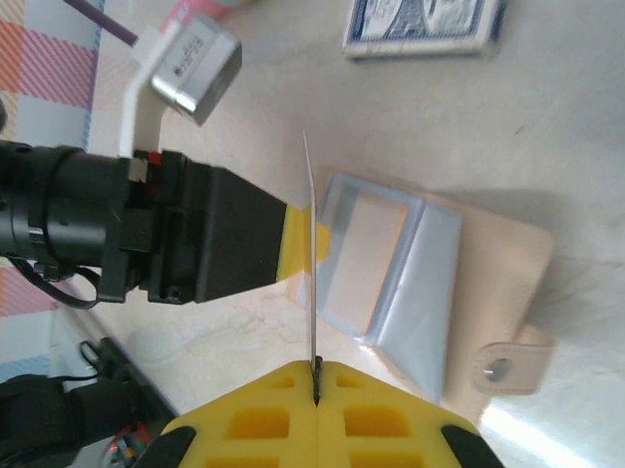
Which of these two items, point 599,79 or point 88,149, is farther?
point 88,149

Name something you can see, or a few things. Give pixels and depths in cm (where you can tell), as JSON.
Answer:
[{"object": "dark blue playing-card pack", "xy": [425, 21], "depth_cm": 20.7}, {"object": "thin credit card", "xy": [312, 255]}, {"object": "card holder", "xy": [435, 285], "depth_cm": 21.4}]

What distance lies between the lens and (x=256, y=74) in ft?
1.063

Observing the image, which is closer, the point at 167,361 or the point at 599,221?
the point at 599,221

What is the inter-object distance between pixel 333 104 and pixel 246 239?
14.4 centimetres

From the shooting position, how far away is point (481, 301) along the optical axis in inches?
7.78

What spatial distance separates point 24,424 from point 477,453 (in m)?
0.434

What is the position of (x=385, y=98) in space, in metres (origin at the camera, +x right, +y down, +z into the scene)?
(0.045, -0.085, 0.245)

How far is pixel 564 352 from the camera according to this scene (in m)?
0.182

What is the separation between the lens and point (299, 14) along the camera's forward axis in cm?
29.3

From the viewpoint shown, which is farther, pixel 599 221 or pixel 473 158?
pixel 473 158

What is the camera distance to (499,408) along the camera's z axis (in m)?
0.201

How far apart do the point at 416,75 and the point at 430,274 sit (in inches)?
4.61

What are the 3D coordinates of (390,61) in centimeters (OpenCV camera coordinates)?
(4.8, -10.7, 24.2)

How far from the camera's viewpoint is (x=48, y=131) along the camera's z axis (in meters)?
0.577

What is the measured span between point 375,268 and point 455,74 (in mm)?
119

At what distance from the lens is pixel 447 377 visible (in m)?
0.208

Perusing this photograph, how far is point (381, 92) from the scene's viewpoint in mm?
247
